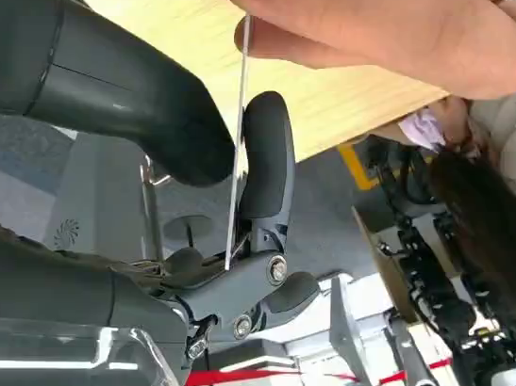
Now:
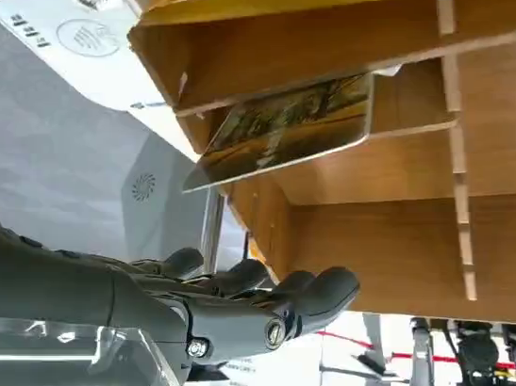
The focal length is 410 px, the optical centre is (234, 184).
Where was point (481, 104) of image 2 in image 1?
out of view
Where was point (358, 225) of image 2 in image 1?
out of view
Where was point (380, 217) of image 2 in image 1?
out of view
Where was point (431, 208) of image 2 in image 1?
out of view
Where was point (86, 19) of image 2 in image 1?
out of view
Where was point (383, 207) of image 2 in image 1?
out of view
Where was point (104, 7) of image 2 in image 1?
out of view
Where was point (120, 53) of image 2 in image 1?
out of view
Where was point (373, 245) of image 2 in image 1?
out of view
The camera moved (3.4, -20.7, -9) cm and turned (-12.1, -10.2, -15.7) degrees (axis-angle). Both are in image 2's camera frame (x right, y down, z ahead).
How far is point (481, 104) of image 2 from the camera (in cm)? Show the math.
Same point in image 1: out of view, so can't triangulate
Depth by eye ≈ 16.6 cm
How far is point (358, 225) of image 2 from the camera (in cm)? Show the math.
Same point in image 1: out of view, so can't triangulate
Depth by eye ≈ 22.9 cm
